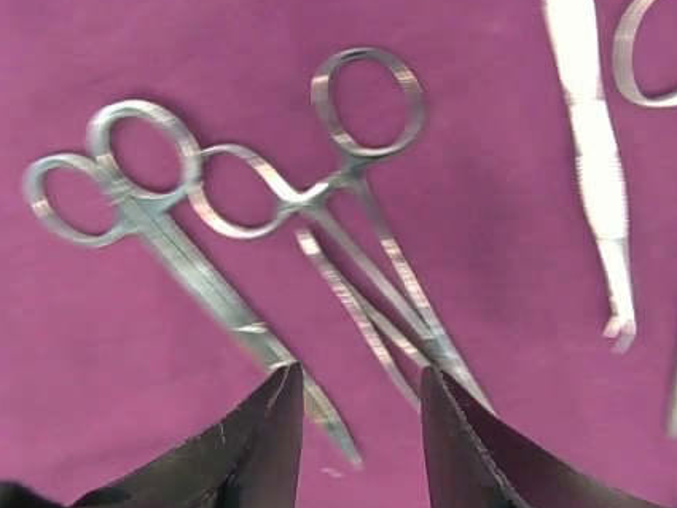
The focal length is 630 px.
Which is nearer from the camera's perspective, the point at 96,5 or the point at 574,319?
the point at 96,5

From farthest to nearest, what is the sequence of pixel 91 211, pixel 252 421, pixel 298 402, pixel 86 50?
pixel 91 211
pixel 86 50
pixel 298 402
pixel 252 421

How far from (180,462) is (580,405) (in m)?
0.15

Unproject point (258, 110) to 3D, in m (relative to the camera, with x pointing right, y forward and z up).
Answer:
(-0.020, 0.161, 0.036)

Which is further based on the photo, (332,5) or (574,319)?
(574,319)

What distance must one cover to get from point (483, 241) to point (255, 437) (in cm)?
9.7

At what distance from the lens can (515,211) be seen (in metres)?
0.17

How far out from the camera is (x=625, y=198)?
16.2cm

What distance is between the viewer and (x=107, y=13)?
0.15 meters

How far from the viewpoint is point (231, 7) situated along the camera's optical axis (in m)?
0.15

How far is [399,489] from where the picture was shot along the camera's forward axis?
0.22m

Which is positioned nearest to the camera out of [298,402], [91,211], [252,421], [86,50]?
[252,421]

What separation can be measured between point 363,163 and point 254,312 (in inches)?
2.28

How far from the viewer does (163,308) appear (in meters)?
0.19

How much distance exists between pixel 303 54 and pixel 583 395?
133 mm

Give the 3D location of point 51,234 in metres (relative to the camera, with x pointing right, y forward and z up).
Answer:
(-0.082, 0.184, 0.005)

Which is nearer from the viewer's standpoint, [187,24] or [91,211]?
[187,24]

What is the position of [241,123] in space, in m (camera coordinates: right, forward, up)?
(-0.024, 0.163, 0.033)

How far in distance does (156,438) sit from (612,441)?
15.8cm

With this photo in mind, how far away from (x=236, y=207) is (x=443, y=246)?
58mm

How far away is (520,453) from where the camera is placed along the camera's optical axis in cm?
8.9

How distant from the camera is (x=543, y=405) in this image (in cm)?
19.7

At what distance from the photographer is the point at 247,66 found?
15.6cm
